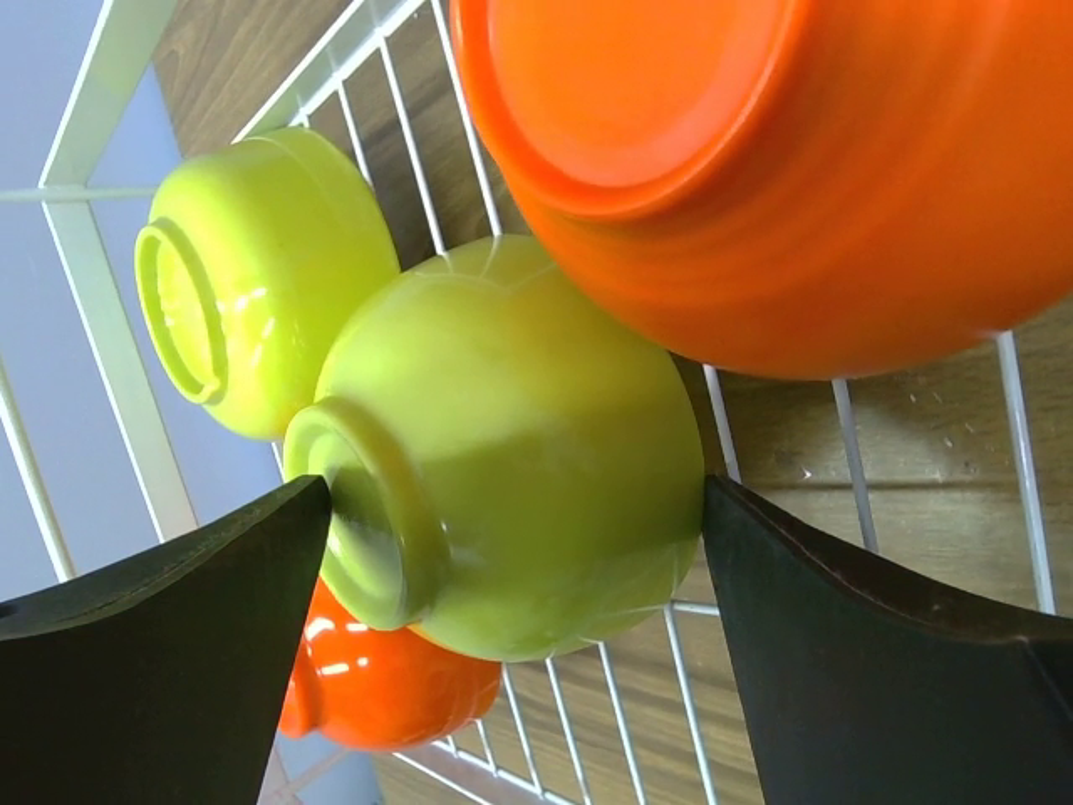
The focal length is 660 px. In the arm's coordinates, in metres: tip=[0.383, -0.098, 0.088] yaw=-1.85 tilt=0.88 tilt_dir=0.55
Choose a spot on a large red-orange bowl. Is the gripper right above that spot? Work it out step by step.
Large red-orange bowl: at (755, 168)
Spot straight below the gripper: (512, 493)
Offset right in the image ~ 0.063 m
Offset up in the image ~ 0.068 m
Image right, in the arm's axes = (cos(yaw), sin(yaw)) = (cos(-1.85), sin(-1.85)) = (-0.276, -0.961)
Image up, in the arm's axes = (-sin(yaw), cos(yaw)) = (0.961, -0.276)
Move = offset right * image right + offset up * image up = 0.063 * (-0.276, -0.961) + 0.068 * (0.961, -0.276) = (0.048, -0.079) m
Target = tip + move = (0.383, -0.098) + (0.048, -0.079) = (0.431, -0.177) m
Distance to move = sqrt(0.048**2 + (-0.079)**2) = 0.092 m
Lined up (within 0.02 m)? 0.092 >= 0.02, so no
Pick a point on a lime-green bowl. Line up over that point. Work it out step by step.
Lime-green bowl: at (520, 420)
Spot straight below the gripper: (512, 493)
Offset right in the image ~ 0.012 m
Offset up in the image ~ 0.023 m
Image right, in the arm's axes = (cos(yaw), sin(yaw)) = (cos(-1.85), sin(-1.85)) = (-0.276, -0.961)
Image up, in the arm's axes = (-sin(yaw), cos(yaw)) = (0.961, -0.276)
Move = offset right * image right + offset up * image up = 0.012 * (-0.276, -0.961) + 0.023 * (0.961, -0.276) = (0.019, -0.018) m
Target = tip + move = (0.383, -0.098) + (0.019, -0.018) = (0.402, -0.116) m
Distance to move = sqrt(0.019**2 + (-0.018)**2) = 0.026 m
Lined up before moving (within 0.02 m)? 0.026 >= 0.02, so no
